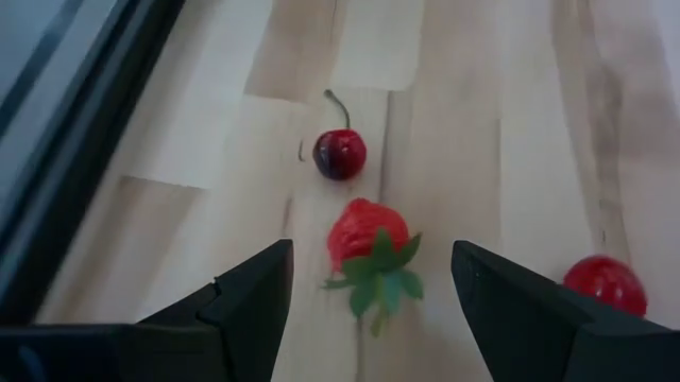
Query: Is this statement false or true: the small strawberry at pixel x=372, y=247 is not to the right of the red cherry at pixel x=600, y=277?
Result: True
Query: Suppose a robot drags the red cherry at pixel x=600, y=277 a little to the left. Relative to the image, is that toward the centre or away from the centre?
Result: Toward the centre
